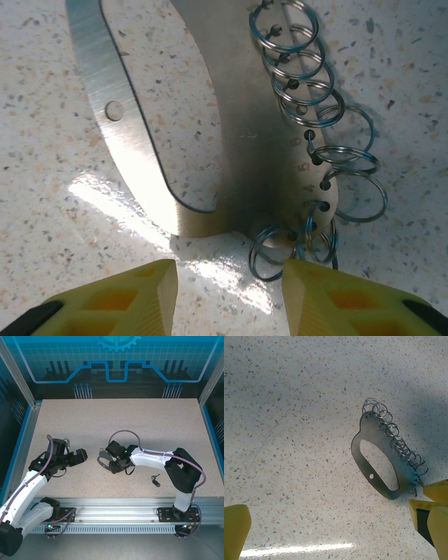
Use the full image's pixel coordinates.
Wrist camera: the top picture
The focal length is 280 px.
> Which one is closer to the lens, the spot at pixel (391, 120) or the spot at pixel (23, 282), in this image?
The spot at pixel (391, 120)
> Could you estimate how far the spot at pixel (338, 139) is from the camera?
10.5 cm
> Based on this photo, what's the distance between the spot at pixel (151, 104) and the spot at pixel (260, 273)?
8.4 cm
> Next, the distance between the spot at pixel (23, 282) and the spot at pixel (338, 139).
15.5 cm
> the camera and the spot at pixel (151, 104) more than 20 cm apart? True or false?
False
